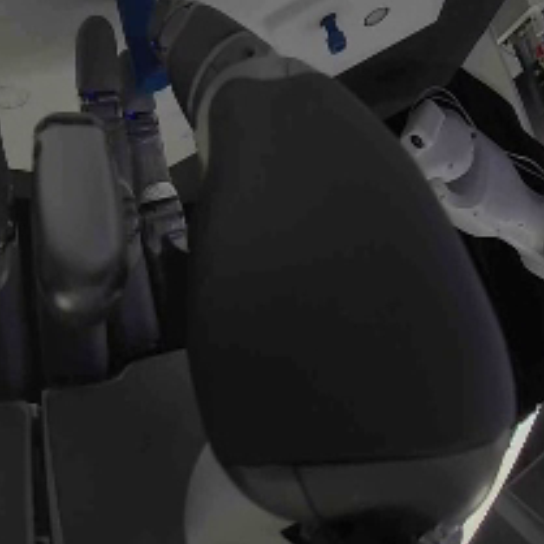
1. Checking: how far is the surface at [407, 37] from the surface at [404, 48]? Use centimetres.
2.7 centimetres
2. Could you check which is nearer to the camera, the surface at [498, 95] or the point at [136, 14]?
the point at [136, 14]
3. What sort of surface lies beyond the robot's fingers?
It's a pale, smooth, flat surface.
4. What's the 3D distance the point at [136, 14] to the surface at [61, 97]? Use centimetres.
10.5 centimetres
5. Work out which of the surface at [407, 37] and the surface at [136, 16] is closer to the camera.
the surface at [136, 16]
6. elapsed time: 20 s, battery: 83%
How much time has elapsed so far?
20 seconds
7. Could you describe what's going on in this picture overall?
A dark grey robotic hand with jointed fingers fills most of the view, seen up close from the wrist. Beyond it is a pale surface with a blue object on it, and a white piece of equipment with a cable sits off to the right.
